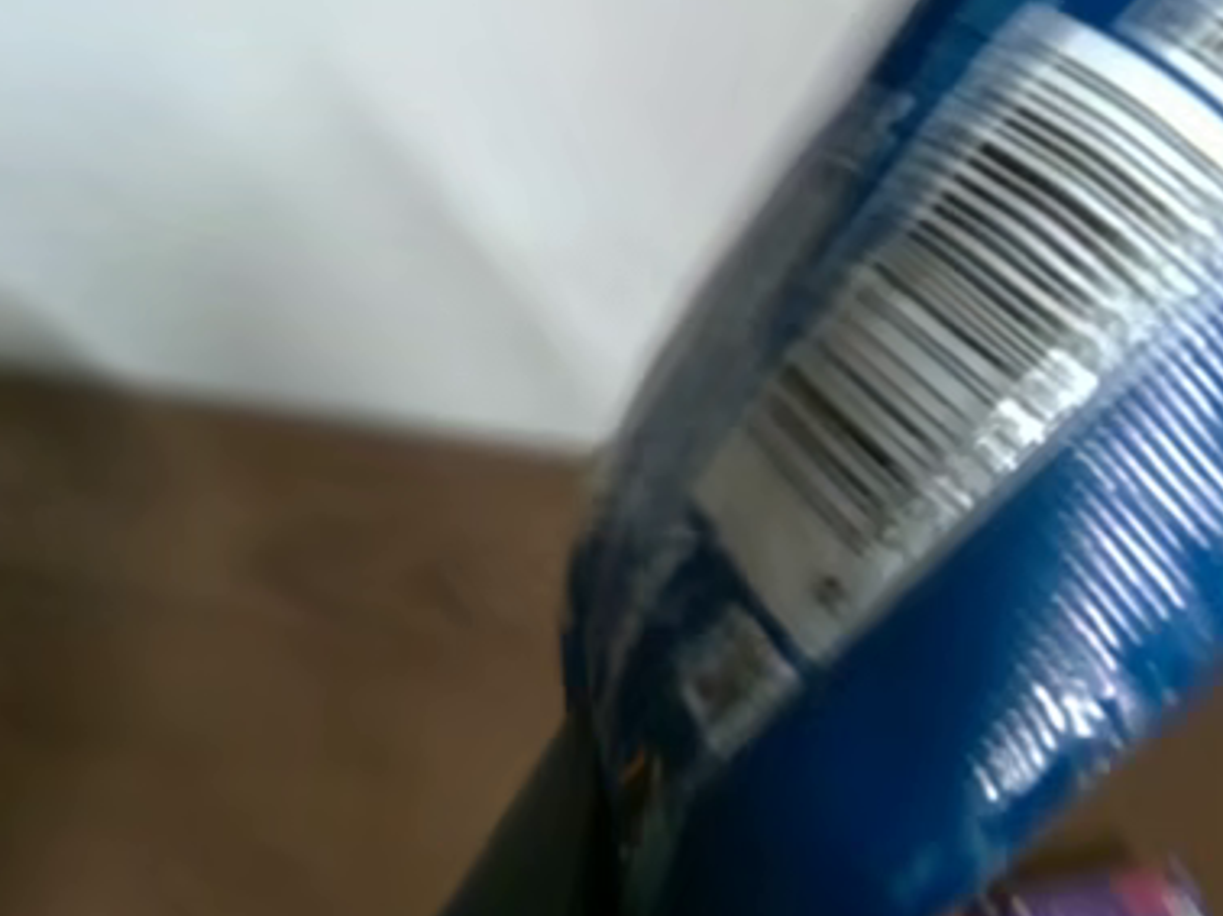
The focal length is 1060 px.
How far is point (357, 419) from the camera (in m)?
0.623
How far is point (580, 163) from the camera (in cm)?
48.8
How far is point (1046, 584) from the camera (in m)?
0.075
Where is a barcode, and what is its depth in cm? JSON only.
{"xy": [1101, 199], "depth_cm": 7.9}
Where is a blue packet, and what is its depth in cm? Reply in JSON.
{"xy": [1195, 276], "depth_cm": 7.6}
